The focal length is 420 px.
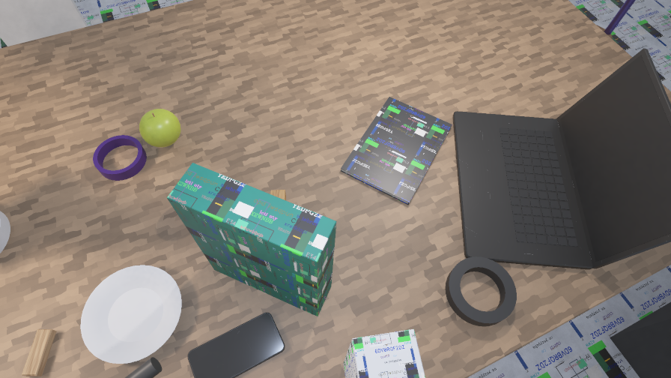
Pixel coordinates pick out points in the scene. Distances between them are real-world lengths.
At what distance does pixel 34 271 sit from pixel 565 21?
131.6cm

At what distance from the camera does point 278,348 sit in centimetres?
66.3

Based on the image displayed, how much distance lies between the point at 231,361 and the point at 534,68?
3.016ft

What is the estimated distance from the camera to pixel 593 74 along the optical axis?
39.42 inches

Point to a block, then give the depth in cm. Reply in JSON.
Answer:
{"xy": [39, 352], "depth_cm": 64.2}

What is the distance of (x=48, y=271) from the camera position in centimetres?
72.1

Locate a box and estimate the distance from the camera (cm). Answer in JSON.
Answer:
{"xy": [257, 237], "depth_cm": 48.3}

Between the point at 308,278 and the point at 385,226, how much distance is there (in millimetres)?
283

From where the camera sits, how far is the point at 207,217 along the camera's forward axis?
0.502m

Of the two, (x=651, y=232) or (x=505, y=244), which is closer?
(x=651, y=232)

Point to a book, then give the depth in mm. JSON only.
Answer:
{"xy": [397, 150], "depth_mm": 859}

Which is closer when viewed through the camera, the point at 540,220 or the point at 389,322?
the point at 389,322

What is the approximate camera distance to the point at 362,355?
18.57 inches

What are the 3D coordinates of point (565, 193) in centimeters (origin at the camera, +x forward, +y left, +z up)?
(81.8, -45.0, -1.0)

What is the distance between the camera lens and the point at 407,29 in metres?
1.059

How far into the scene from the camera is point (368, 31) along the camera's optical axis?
1.050 m

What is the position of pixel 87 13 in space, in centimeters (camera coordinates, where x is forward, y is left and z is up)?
(235.6, 139.9, 98.5)

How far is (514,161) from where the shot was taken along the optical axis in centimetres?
85.2

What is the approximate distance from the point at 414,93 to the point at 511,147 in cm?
24.3

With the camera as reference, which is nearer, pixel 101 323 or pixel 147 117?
pixel 101 323
